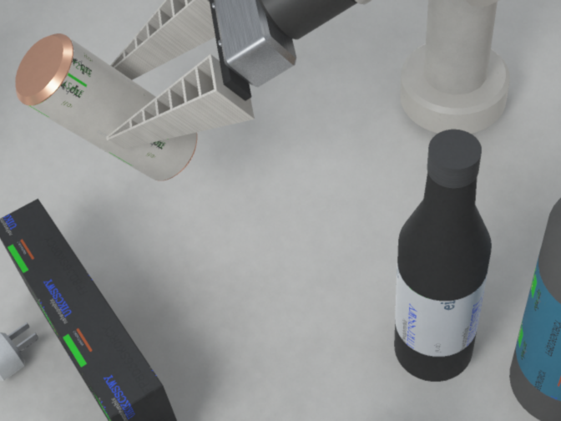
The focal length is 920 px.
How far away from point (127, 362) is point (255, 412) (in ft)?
0.40

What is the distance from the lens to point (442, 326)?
24.45 inches

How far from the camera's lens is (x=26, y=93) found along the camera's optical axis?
23.77 inches

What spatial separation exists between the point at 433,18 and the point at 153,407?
388mm

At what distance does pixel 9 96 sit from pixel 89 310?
350 mm

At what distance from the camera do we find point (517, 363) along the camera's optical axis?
0.65 metres

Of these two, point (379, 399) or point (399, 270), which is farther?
point (379, 399)

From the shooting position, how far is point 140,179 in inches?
32.64

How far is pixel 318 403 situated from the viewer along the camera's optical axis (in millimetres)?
685

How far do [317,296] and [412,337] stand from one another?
0.11m

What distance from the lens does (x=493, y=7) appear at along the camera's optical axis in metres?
0.75

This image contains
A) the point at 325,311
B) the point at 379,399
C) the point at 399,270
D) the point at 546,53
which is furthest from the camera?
the point at 546,53

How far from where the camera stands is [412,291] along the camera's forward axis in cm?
60.3

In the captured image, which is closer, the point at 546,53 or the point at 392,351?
the point at 392,351

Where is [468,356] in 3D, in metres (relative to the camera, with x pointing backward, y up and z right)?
(-0.678, -0.108, 0.139)

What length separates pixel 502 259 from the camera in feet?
2.45

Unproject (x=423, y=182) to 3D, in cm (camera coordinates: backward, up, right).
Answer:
(-80.2, 2.4, 12.5)

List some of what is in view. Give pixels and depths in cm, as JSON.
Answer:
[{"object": "plug", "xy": [5, 352], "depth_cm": 69.8}, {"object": "can", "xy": [94, 103], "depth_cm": 61.5}]
